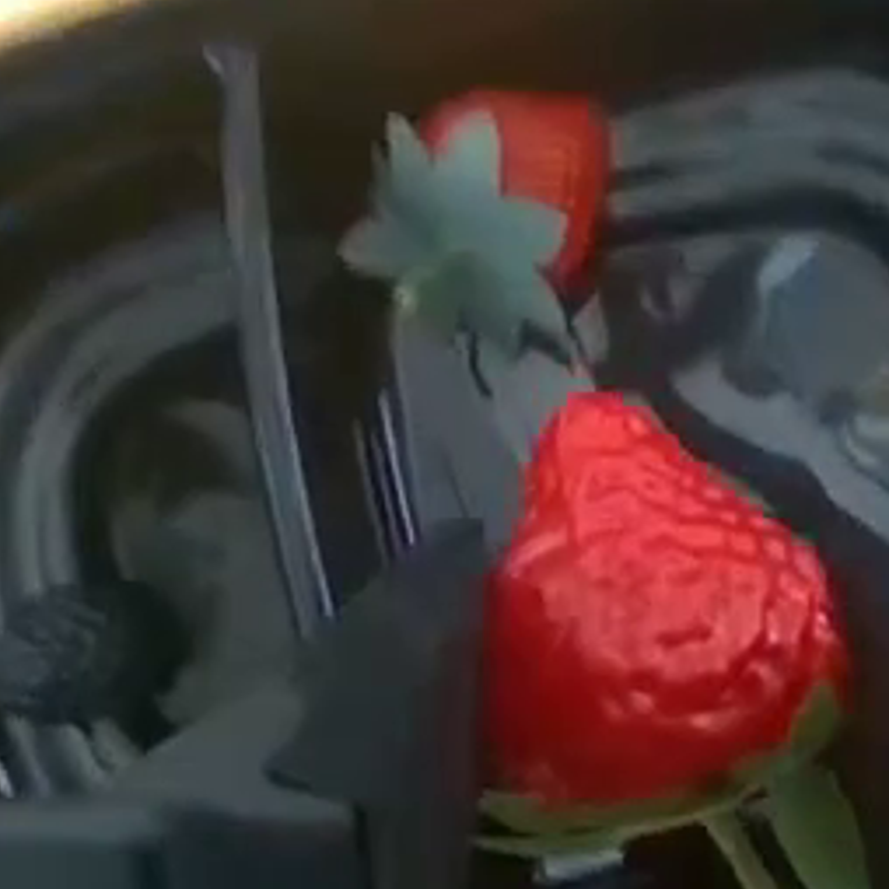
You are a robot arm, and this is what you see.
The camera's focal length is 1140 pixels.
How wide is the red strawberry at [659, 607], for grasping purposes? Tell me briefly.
A gripper closing on the red strawberry at [659, 607] needs an opening of about 28 millimeters.
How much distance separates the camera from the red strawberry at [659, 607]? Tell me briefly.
Looking through the camera, the red strawberry at [659, 607] is about 91 millimeters away.
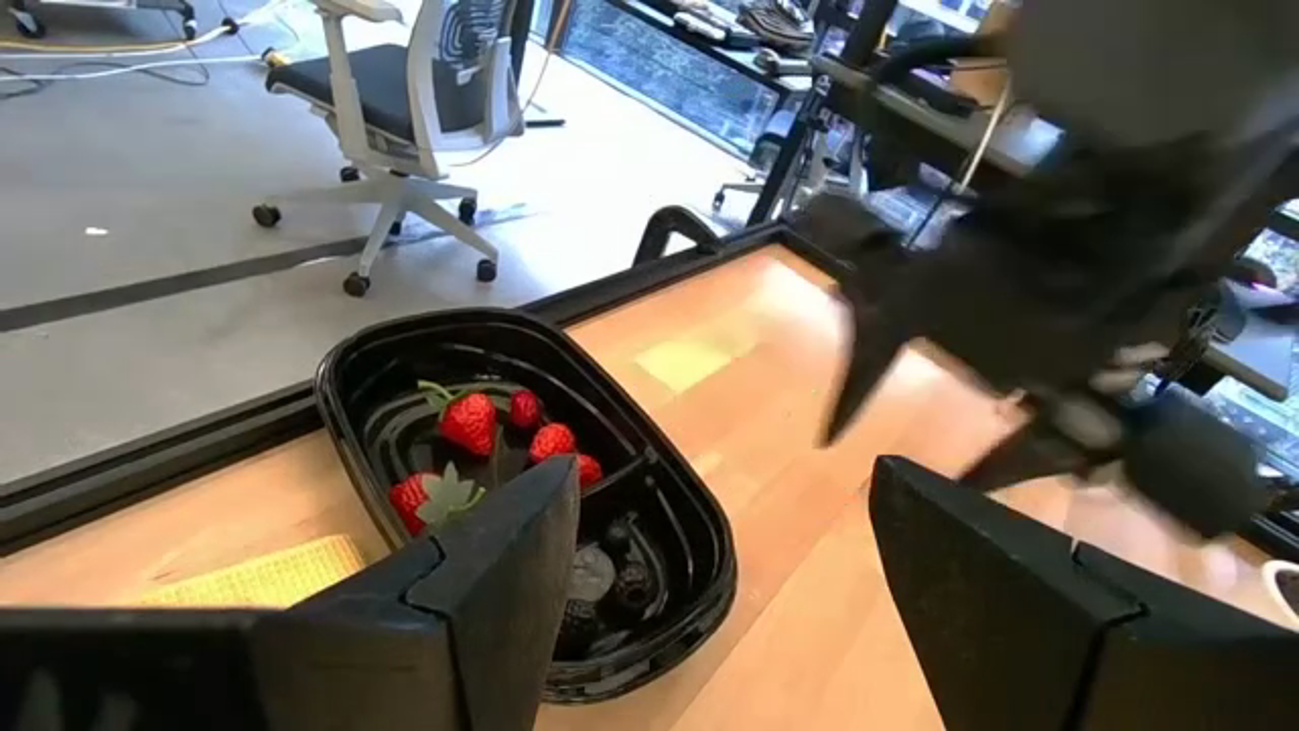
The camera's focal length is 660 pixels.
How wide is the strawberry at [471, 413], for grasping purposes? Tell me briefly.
A gripper closing on the strawberry at [471, 413] needs an opening of about 30 millimeters.
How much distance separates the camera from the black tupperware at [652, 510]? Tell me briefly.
Looking through the camera, the black tupperware at [652, 510] is about 359 millimeters away.
